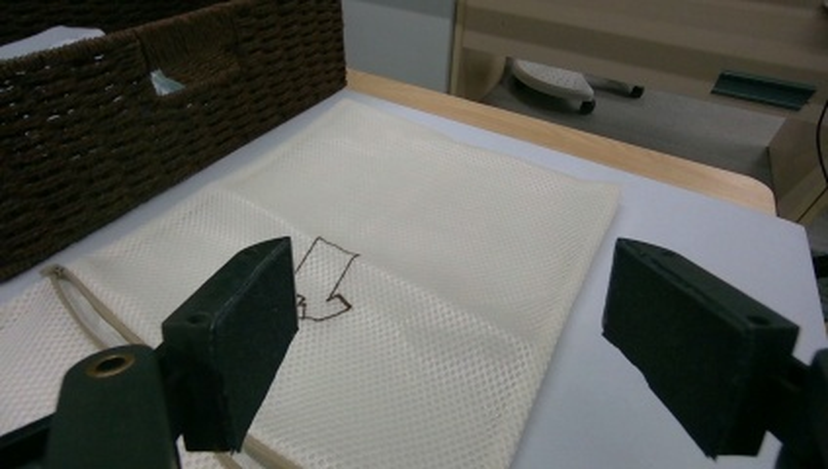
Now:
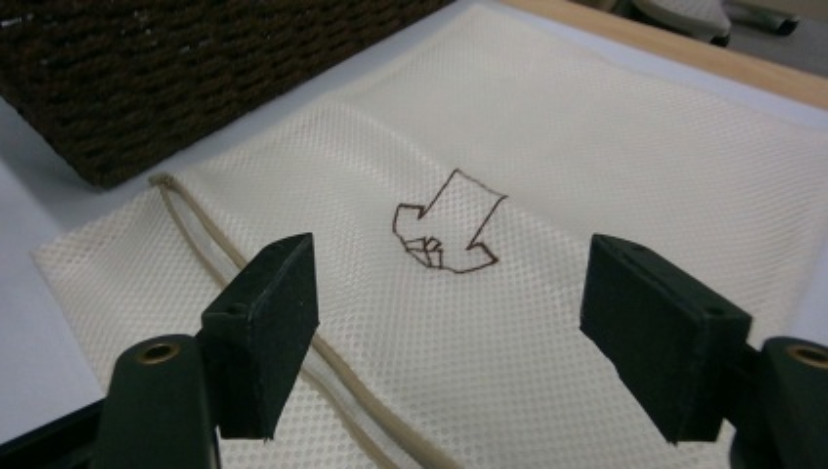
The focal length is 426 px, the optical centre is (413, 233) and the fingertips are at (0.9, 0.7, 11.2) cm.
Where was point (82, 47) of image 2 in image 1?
out of view
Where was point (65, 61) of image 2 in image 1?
out of view
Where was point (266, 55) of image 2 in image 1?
[155, 155]
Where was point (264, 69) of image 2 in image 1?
[154, 167]
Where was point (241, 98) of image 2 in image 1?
[132, 193]
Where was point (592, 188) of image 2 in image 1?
[430, 241]
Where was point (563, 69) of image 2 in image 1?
[413, 148]
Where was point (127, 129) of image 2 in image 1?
[18, 230]
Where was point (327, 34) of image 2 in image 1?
[212, 133]
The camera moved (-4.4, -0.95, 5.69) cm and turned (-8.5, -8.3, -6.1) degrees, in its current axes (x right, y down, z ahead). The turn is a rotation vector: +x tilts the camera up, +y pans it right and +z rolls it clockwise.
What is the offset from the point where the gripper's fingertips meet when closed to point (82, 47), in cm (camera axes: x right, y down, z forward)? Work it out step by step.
Match in image 1: out of view, so can't triangulate
Depth ≈ 20.7 cm
Right of the camera = (x - centre x) · depth / focal length = (82 - 413) · 20.7 / 426 = -16.1 cm
Down from the camera = (y - centre y) · depth / focal length = (47 - 233) · 20.7 / 426 = -9.0 cm
Offset = (right, down, depth) - fingertips = (-16.1, -9.0, 20.7) - (0.9, 0.7, 11.2) = (-17.0, -9.7, 9.5) cm
Between the fingers? no
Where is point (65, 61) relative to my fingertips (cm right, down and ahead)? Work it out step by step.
Match in image 1: out of view, so can't triangulate
Depth ≈ 20.5 cm
Right of the camera ≈ -16.9 cm
Down from the camera ≈ -8.4 cm
Offset = (right, down, depth) - fingertips = (-16.9, -8.4, 20.5) - (0.9, 0.7, 11.2) = (-17.8, -9.1, 9.3) cm
Between the fingers? no
